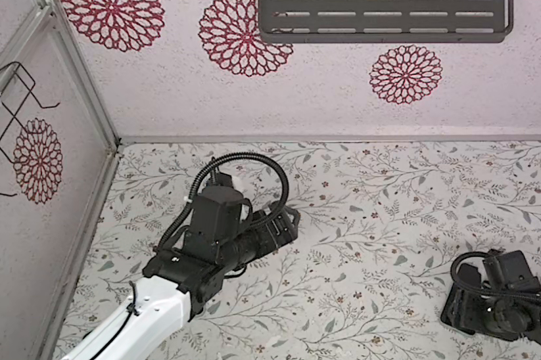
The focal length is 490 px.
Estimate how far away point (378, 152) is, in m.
1.220
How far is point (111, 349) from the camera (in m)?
0.481
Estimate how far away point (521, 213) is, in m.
1.098
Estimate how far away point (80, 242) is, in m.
1.101
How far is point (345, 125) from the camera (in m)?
1.264
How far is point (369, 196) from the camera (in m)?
1.128
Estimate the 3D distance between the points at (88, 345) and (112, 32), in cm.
77.3
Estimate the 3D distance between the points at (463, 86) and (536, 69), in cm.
16.7
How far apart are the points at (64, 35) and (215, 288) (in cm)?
70.8
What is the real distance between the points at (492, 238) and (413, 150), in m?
0.297
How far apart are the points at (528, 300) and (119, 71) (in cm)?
96.0
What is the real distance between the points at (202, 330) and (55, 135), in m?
0.517
